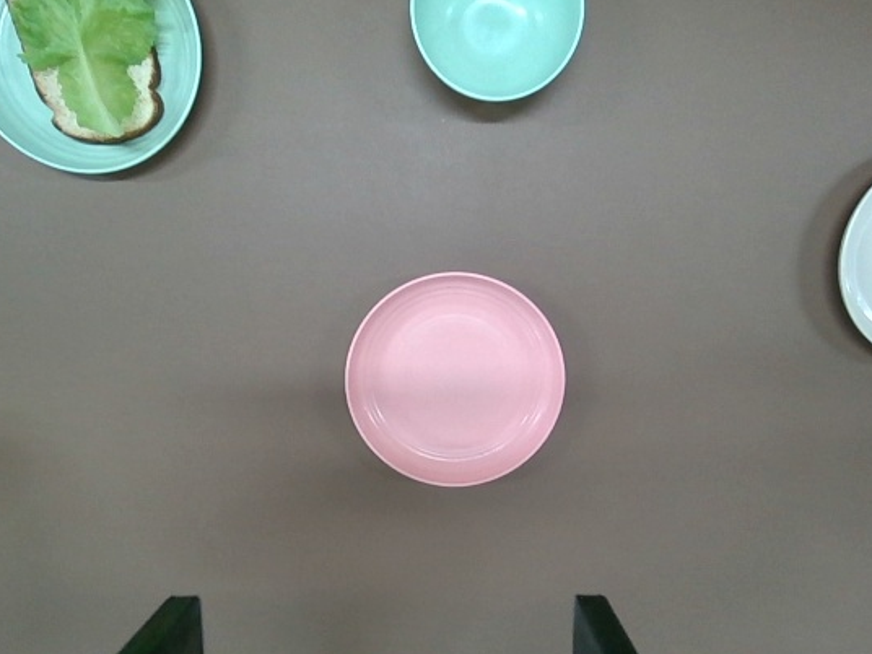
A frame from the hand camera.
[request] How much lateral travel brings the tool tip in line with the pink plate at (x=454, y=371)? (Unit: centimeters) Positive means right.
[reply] 3.3
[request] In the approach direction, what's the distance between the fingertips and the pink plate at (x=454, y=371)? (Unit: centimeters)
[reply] 42.5
